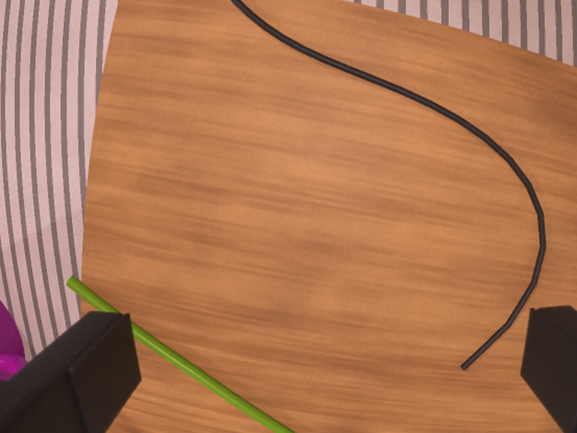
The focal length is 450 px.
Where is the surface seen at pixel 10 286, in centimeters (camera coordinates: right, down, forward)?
(-15.2, 3.8, 21.3)

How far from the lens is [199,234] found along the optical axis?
0.200 meters

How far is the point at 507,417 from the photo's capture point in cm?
21.3

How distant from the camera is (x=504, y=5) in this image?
0.565ft

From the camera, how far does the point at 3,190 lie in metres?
0.203

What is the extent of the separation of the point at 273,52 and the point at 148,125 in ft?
0.209

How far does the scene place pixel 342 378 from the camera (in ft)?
0.692

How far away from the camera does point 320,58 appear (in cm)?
18.0

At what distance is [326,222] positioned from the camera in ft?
0.644

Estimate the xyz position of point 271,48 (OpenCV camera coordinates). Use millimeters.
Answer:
(-8, -71, 183)

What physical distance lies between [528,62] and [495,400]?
17.4cm

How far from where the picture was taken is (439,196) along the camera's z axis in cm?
19.1

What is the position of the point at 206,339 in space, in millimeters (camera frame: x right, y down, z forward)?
(-41, 59, 211)

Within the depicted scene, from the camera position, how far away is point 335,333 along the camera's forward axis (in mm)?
206
